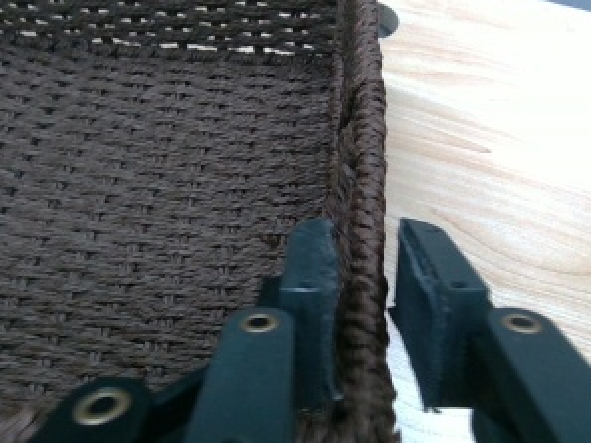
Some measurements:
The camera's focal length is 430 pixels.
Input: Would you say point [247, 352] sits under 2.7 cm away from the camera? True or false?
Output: false
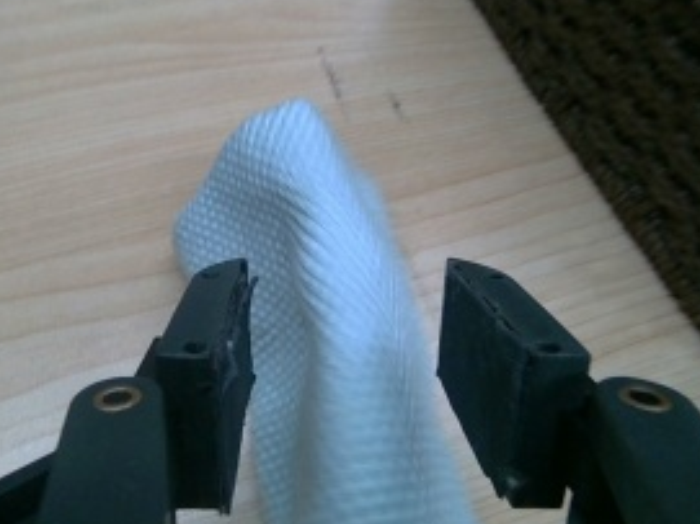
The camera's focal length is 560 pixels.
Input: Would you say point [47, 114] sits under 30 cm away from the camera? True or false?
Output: true
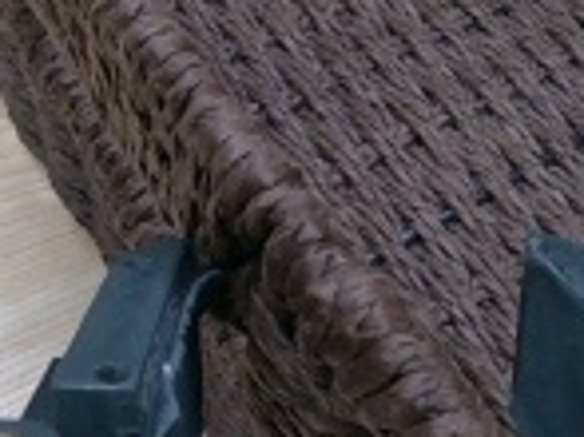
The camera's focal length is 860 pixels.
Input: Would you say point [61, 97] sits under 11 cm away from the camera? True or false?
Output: false
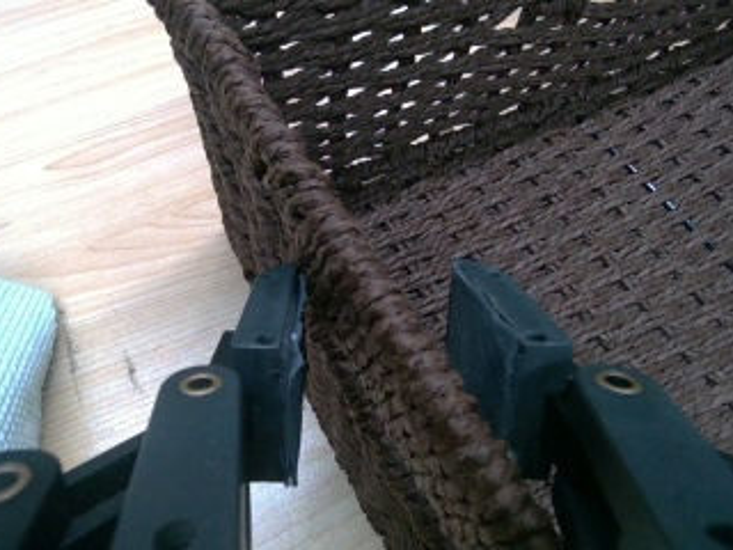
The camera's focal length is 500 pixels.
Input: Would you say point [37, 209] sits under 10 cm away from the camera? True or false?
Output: false
